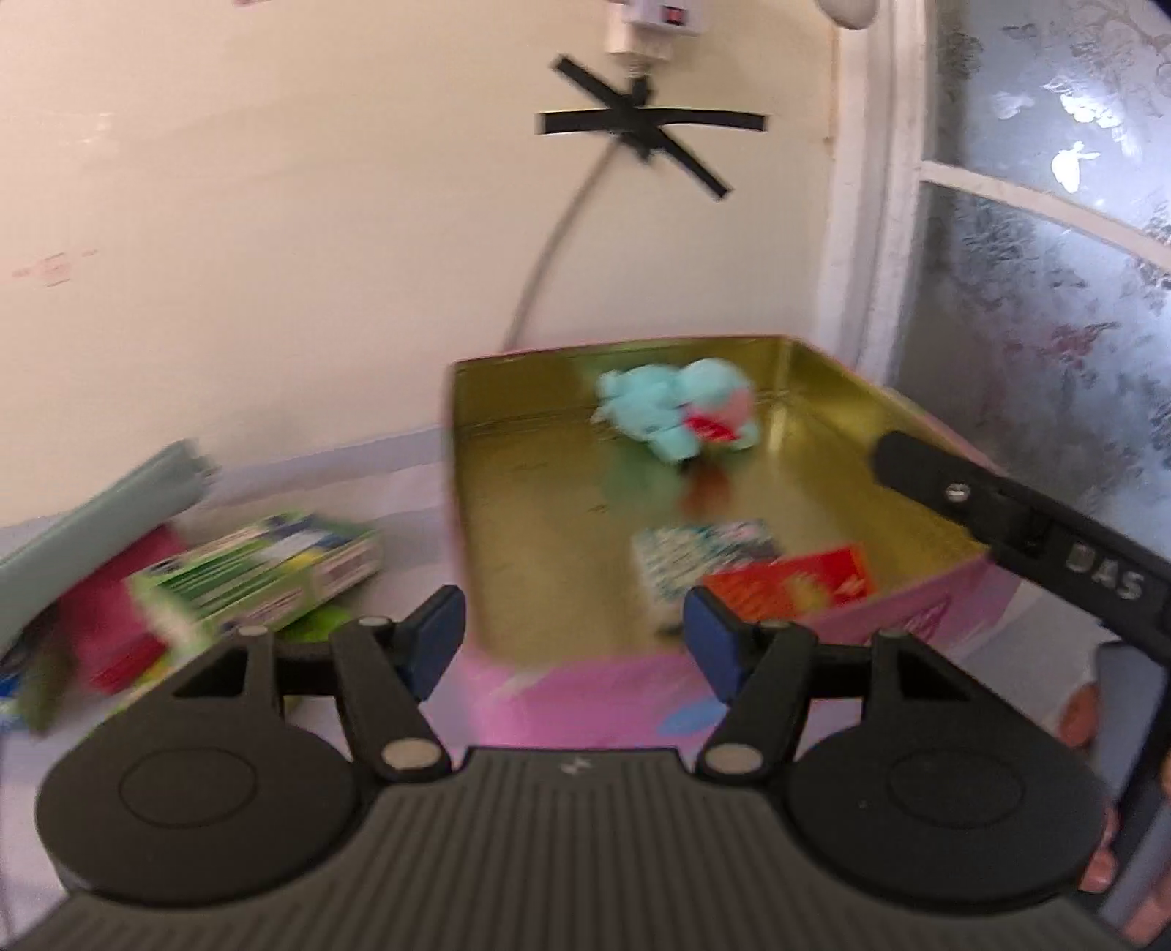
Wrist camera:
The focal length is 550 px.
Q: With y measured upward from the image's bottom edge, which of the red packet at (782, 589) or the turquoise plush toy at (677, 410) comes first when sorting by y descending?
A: The turquoise plush toy
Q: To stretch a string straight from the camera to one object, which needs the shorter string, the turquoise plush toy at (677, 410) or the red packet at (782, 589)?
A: The red packet
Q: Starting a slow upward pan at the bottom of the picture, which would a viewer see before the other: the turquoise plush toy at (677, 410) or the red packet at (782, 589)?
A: The red packet
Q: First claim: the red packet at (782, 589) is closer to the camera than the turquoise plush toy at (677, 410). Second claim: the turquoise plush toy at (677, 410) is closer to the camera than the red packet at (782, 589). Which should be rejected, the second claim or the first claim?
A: The second claim
